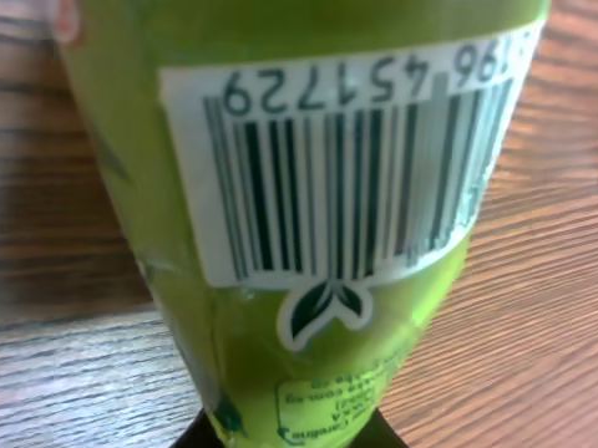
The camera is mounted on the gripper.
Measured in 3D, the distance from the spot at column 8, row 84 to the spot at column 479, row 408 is 21.8cm.
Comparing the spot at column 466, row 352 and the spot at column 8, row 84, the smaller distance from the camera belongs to the spot at column 8, row 84.
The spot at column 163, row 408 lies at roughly 11.8cm from the camera.
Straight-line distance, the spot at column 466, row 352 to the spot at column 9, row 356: 16.8cm.
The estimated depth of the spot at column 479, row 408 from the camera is 19.3cm.
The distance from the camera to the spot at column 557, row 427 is 23.3cm.
